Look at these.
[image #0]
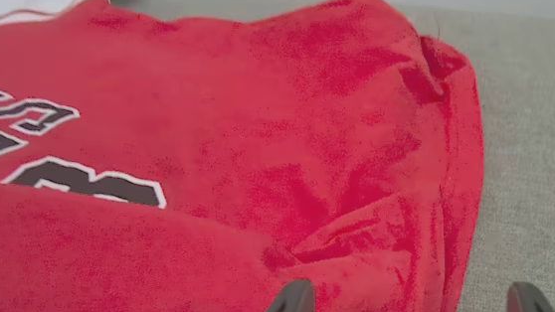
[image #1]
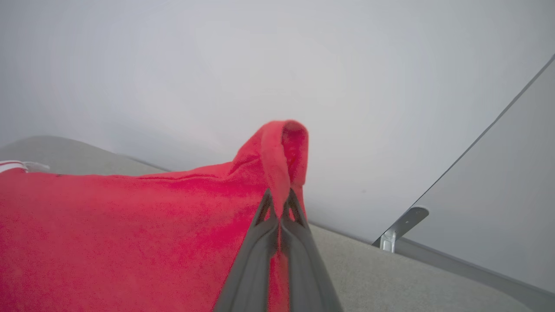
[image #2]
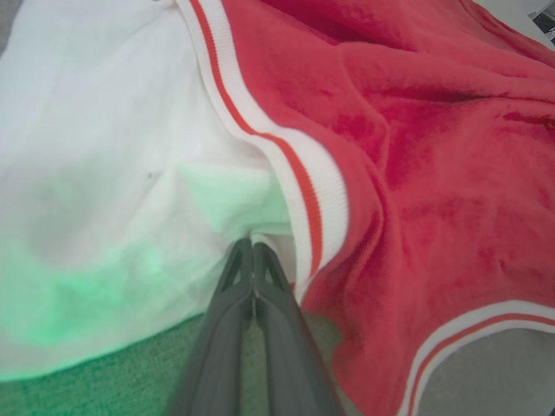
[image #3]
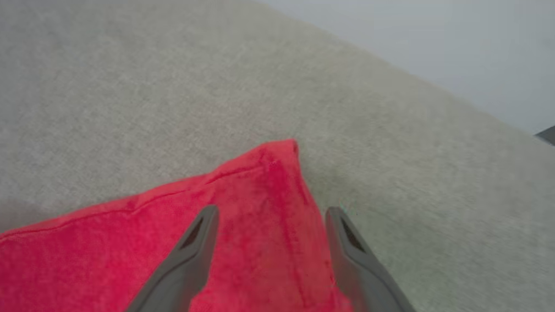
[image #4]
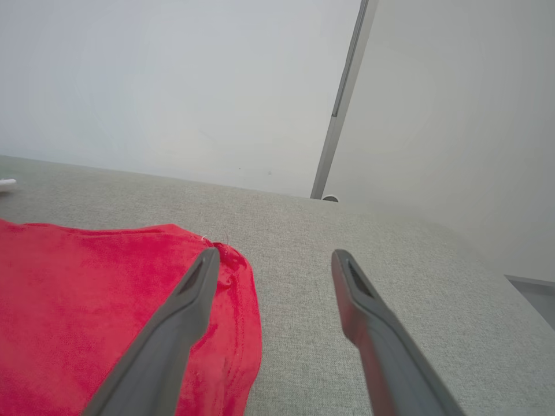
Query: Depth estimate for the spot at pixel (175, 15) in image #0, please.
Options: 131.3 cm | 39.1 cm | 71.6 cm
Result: 39.1 cm
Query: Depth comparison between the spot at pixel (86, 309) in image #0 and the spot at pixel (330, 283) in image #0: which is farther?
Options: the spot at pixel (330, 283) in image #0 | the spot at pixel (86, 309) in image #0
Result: the spot at pixel (86, 309) in image #0
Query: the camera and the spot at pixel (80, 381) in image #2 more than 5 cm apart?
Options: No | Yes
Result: Yes
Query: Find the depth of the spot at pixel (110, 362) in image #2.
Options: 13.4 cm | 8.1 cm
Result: 8.1 cm
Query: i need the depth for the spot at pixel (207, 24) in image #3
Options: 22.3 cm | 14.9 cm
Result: 22.3 cm
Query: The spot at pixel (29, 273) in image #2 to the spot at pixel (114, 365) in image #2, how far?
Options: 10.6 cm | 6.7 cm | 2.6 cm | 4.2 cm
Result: 4.2 cm
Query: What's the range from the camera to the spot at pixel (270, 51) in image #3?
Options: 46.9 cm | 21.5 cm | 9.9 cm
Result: 21.5 cm
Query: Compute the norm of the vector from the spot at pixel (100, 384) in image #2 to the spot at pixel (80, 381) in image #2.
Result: 0.7 cm
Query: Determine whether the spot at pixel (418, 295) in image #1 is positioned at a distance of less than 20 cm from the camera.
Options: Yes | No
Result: No
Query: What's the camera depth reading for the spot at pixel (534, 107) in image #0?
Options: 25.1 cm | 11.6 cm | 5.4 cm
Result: 25.1 cm
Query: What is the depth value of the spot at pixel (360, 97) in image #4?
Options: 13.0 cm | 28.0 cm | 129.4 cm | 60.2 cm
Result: 60.2 cm
